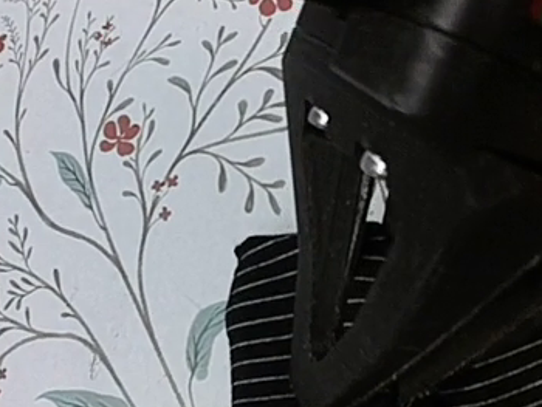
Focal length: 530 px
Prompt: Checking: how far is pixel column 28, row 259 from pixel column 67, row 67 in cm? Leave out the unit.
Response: 7.8

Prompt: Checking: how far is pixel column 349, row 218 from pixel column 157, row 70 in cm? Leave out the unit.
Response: 11.2

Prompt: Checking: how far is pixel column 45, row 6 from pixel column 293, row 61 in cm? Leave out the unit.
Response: 16.2

